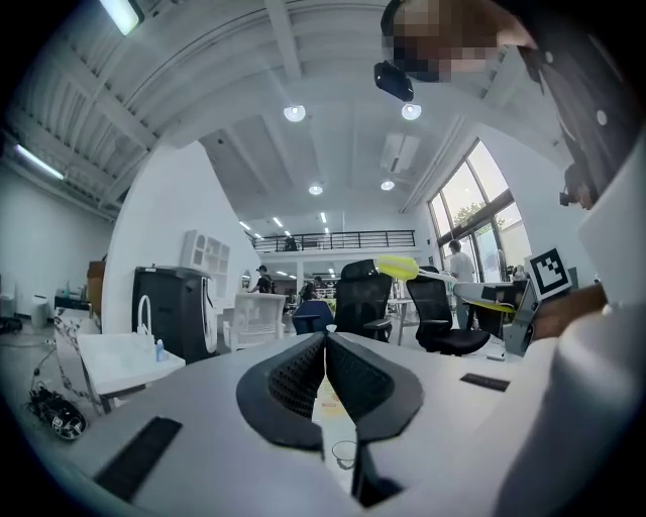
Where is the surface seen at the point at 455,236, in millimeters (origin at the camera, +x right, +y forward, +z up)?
(4337, 4127, 714)

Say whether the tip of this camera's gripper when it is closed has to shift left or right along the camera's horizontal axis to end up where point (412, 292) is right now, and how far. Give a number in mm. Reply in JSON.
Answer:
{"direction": "right", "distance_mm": 850}

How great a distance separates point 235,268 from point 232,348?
9.070 feet

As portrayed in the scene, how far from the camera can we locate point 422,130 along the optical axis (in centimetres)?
323.9

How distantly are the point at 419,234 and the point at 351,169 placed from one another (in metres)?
3.942

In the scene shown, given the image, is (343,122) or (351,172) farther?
(351,172)

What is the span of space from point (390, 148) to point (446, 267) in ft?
14.949

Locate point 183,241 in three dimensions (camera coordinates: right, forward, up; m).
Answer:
(-2.441, 2.072, 0.285)

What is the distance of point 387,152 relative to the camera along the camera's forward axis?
164.62 inches

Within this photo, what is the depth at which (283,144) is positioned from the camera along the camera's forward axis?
177.03 inches

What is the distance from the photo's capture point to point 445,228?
186.10 inches

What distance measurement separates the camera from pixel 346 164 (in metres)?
5.164

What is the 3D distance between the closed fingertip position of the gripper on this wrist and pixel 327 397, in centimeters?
46.0

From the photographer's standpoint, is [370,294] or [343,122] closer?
[370,294]

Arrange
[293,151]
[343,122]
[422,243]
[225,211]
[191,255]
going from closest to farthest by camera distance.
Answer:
[191,255] < [225,211] < [343,122] < [293,151] < [422,243]

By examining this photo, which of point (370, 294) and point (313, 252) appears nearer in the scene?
point (370, 294)

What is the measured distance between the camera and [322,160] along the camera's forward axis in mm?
5079

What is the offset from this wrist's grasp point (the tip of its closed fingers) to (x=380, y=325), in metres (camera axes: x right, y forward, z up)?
(0.262, 0.578, -0.277)

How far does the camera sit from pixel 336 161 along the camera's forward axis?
199.87 inches

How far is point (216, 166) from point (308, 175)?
372.5 centimetres

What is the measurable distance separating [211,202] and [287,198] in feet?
14.246

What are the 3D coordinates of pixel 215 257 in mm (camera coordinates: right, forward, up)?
(-2195, 2691, 6)

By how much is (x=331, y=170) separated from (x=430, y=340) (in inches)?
240.35

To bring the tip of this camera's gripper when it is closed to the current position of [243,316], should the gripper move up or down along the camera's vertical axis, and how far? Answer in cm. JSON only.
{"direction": "down", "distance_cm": 45.4}

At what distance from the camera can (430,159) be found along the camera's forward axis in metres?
3.887

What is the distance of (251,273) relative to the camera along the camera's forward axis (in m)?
4.175

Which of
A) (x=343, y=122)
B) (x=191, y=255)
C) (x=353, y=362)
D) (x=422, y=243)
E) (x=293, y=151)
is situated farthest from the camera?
(x=422, y=243)
